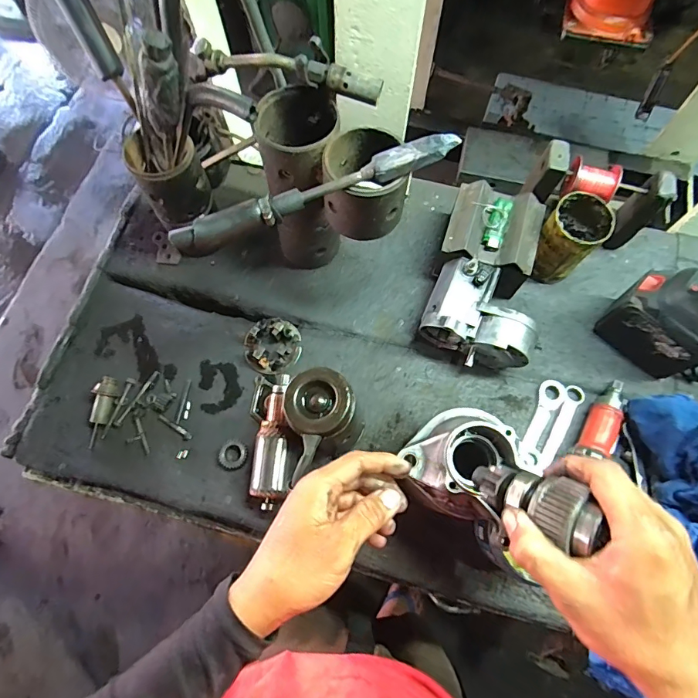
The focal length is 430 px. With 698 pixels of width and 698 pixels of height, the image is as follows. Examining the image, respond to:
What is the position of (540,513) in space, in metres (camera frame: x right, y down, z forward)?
(0.127, 0.109, 0.284)

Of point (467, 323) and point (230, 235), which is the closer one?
point (230, 235)

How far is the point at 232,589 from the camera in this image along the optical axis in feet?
0.98

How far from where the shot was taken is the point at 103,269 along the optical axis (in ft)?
2.08

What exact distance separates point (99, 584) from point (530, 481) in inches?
56.95

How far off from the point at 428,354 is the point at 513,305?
0.487 ft

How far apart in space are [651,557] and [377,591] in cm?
128.9

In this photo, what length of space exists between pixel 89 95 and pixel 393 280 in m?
2.44

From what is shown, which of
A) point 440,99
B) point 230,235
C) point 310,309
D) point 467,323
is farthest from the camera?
point 440,99

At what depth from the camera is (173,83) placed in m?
0.39

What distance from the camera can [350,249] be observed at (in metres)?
0.66

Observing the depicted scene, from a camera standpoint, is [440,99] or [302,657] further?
[440,99]

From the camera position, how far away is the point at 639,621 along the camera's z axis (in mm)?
235

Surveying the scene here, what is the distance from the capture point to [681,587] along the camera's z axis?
0.23m

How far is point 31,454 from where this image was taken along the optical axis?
557 millimetres

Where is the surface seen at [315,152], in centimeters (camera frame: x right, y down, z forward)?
(-3.4, -20.0, 43.6)

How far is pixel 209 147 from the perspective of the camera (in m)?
0.61

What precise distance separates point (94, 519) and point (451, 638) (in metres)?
1.11

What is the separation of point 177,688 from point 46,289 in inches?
69.56

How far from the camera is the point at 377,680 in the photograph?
0.37 metres

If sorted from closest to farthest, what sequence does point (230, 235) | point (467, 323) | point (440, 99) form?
1. point (230, 235)
2. point (467, 323)
3. point (440, 99)

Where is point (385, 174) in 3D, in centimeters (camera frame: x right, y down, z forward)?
(3.5, -16.6, 40.7)
